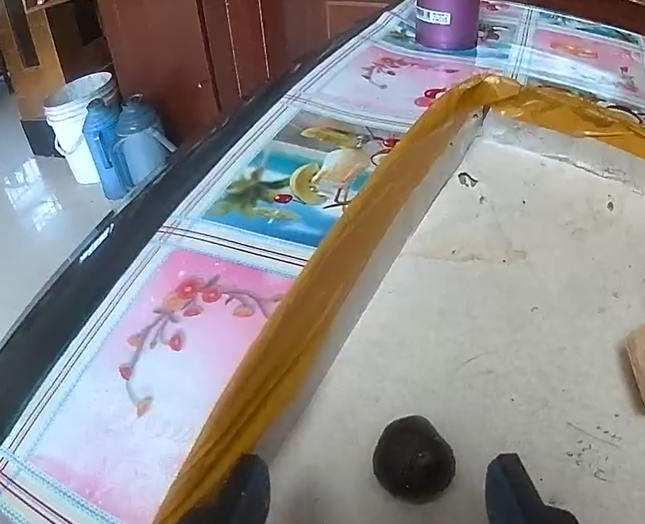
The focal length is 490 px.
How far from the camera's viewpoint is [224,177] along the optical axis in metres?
0.280

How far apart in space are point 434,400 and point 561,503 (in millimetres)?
59

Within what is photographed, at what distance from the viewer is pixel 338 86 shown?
363 mm

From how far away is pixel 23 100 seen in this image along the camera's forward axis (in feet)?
6.205

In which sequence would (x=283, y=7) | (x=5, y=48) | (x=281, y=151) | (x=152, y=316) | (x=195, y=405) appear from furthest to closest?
(x=5, y=48) → (x=283, y=7) → (x=281, y=151) → (x=152, y=316) → (x=195, y=405)

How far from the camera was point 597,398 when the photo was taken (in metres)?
0.158

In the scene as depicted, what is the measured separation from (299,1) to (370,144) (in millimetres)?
1225

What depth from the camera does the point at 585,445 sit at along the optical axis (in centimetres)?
14.5

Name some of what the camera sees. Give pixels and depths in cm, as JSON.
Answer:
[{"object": "flower-print tablecloth", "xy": [193, 331], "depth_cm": 20.1}]

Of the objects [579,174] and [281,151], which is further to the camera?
[281,151]

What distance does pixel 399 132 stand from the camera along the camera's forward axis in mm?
312

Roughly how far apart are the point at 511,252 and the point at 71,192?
1959 millimetres

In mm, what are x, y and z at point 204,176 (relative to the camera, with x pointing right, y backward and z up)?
(-70, -282, 52)

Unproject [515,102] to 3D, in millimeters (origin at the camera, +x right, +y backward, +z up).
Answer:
(109, -260, 97)

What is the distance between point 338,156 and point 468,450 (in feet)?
0.640

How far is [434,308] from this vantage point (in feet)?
0.642

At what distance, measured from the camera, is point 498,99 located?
262 millimetres

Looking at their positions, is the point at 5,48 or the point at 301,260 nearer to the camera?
the point at 301,260
